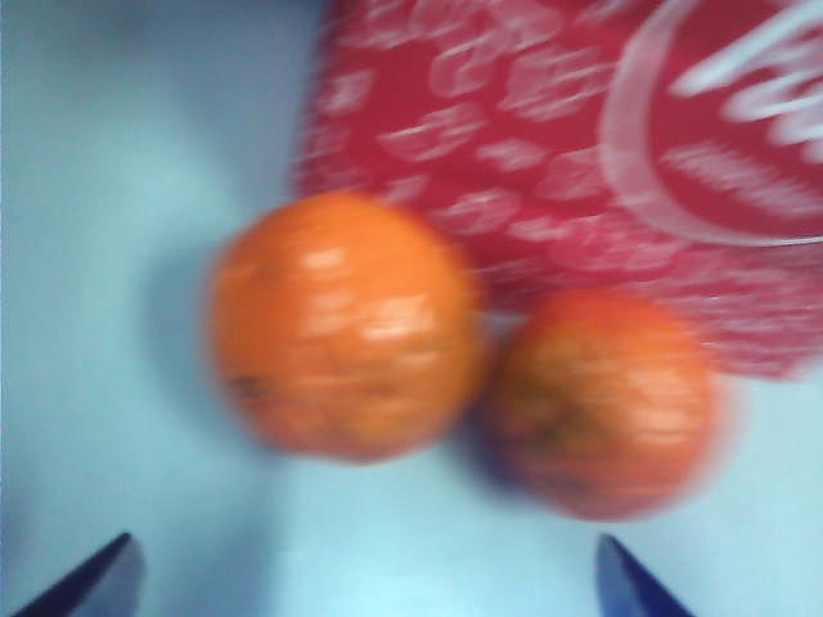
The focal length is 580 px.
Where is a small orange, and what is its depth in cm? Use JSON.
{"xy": [347, 334], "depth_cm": 14.2}
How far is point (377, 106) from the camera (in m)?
0.179
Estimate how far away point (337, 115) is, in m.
0.183
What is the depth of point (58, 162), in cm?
19.1
